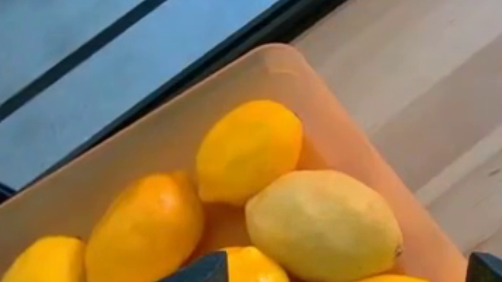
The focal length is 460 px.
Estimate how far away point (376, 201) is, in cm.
21.6
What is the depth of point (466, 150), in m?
0.27
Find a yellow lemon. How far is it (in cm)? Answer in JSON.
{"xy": [252, 145], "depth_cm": 24.7}
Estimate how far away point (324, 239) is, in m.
0.21
